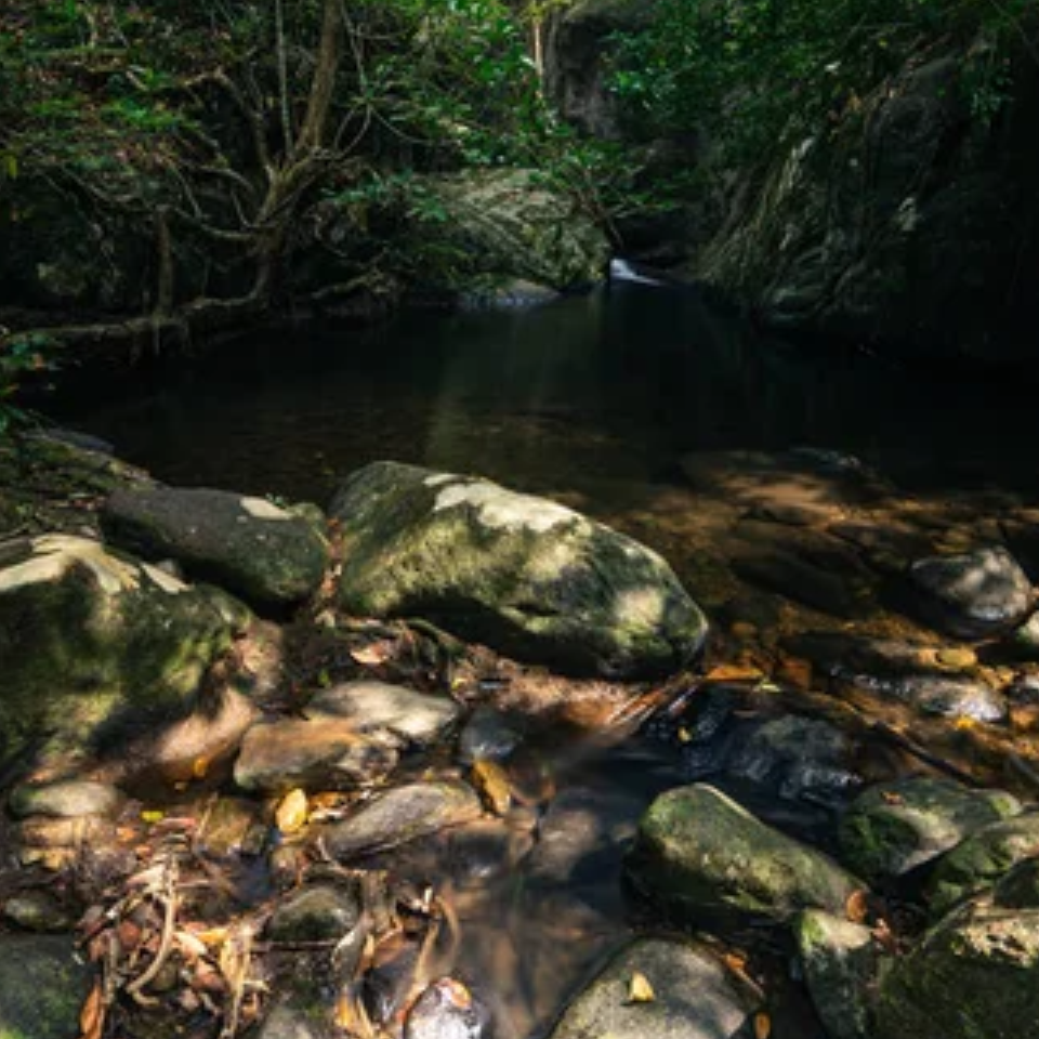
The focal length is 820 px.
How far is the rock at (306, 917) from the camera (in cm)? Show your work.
Edges: (265, 920), (361, 913)
Real span ≈ 27.4 cm
Span in pixels = √((361 - 265)² + (920 - 913)²) = 96 px
Distance from the camera = focal length × real span / span in pixels = 820 × 27.4 / 96 = 234.0 cm
